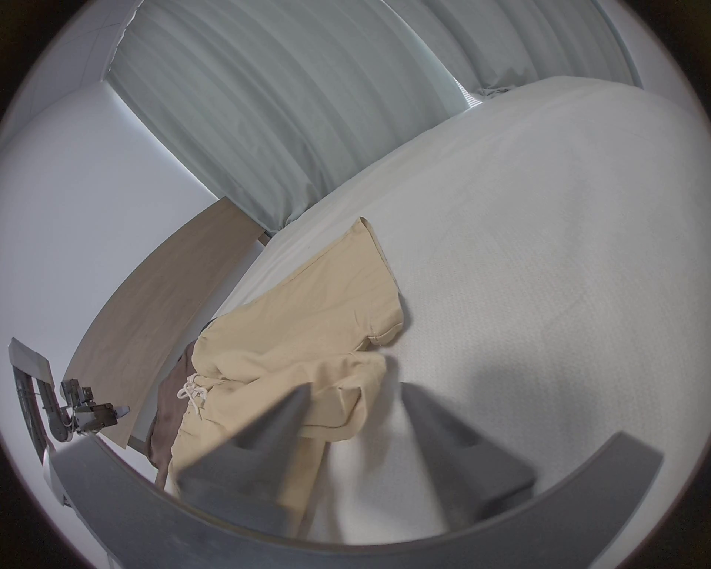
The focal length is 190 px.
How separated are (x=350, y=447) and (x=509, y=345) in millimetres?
104

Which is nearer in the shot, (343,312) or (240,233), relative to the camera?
(343,312)

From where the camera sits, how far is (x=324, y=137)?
849 millimetres

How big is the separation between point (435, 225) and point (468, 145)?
0.259 meters

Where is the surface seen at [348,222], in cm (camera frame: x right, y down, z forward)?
(-1.2, -12.3, 37.2)

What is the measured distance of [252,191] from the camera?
1.113 m

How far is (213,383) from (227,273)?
0.954 metres

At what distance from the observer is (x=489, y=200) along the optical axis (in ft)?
0.497

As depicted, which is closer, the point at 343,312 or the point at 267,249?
the point at 343,312

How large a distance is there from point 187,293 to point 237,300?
1.559ft

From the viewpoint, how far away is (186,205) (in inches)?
37.28

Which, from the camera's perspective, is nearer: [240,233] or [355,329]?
[355,329]

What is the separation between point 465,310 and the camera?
10.5 cm

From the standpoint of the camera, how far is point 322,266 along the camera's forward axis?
28.0 cm

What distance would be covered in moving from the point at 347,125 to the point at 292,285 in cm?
92.7

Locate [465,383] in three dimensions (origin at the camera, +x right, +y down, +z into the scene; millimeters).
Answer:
(54, 48, 80)

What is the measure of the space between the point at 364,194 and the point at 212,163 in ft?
4.117

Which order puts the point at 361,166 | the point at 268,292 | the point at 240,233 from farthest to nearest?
the point at 240,233 → the point at 361,166 → the point at 268,292

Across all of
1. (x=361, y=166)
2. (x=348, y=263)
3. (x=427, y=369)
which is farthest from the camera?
(x=361, y=166)

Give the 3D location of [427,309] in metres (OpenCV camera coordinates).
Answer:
(0.050, 0.017, 0.124)

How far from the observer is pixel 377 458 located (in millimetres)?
80

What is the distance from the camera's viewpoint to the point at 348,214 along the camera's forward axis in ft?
1.401

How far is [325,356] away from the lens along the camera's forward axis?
119 millimetres
